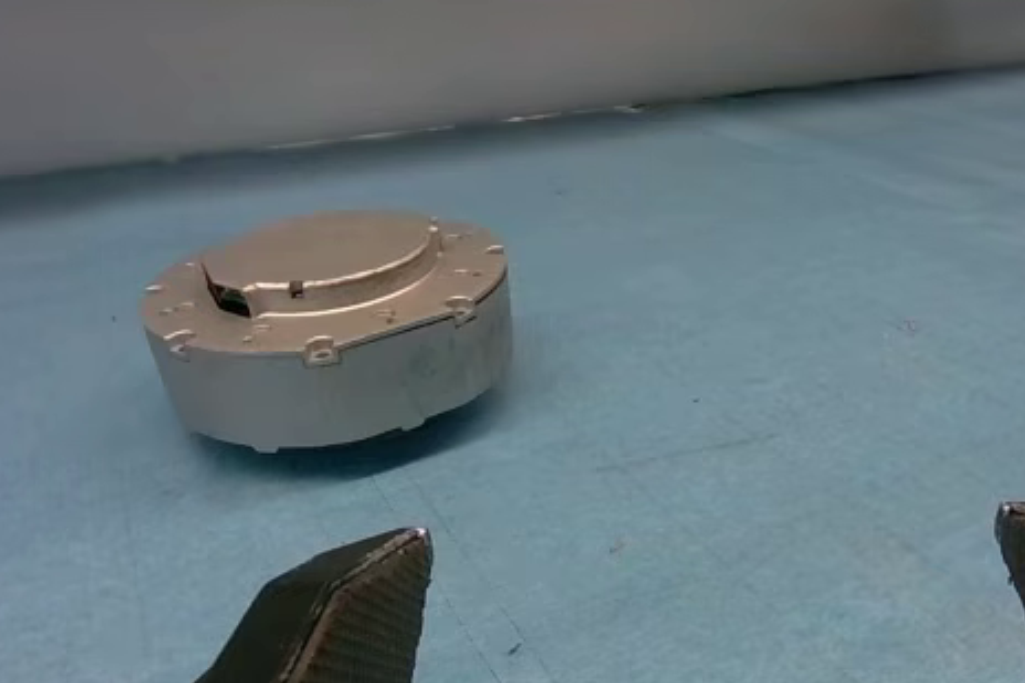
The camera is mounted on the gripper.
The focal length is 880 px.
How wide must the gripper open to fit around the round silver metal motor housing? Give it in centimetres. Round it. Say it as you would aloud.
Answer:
Nine centimetres.
